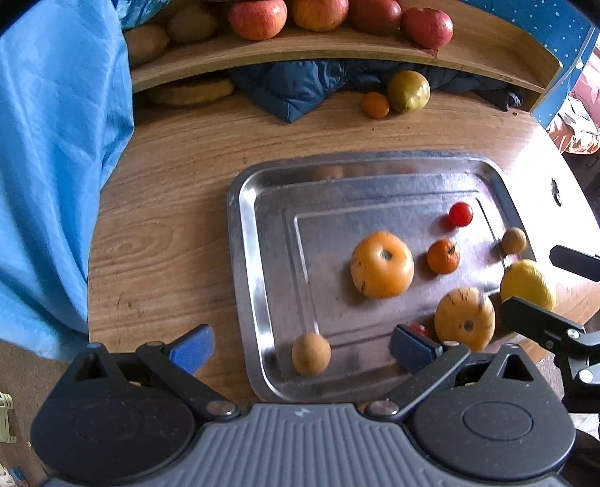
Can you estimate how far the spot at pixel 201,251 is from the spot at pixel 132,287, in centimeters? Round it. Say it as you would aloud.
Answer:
Seven centimetres.
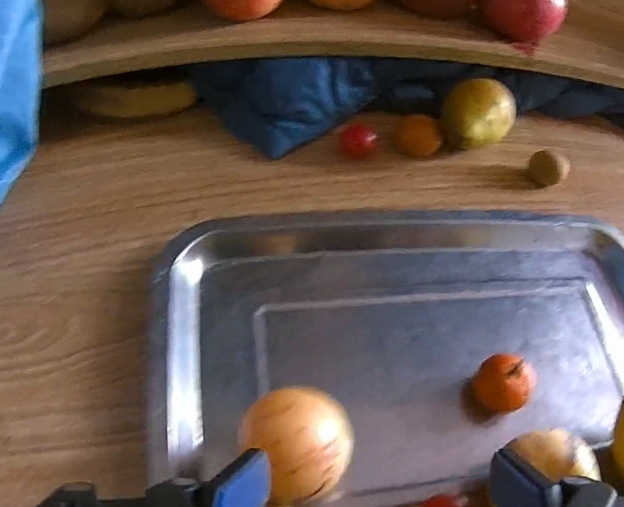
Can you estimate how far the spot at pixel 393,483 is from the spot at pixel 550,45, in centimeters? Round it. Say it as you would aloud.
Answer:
Thirty-five centimetres.
